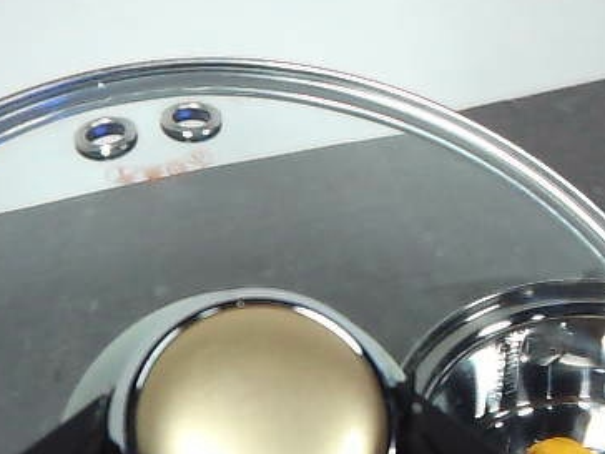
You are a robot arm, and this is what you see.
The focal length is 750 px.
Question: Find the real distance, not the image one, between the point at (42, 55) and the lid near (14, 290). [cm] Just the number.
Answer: 23.7

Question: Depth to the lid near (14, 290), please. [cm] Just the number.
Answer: 73.4

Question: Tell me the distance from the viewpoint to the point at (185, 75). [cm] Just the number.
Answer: 20.2

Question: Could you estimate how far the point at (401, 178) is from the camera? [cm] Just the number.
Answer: 80.3

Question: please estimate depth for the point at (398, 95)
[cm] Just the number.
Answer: 19.9

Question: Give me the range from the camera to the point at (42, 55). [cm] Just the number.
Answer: 75.4

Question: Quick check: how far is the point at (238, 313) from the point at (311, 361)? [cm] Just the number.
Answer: 1.3

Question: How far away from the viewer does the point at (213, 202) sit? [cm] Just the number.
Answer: 81.3

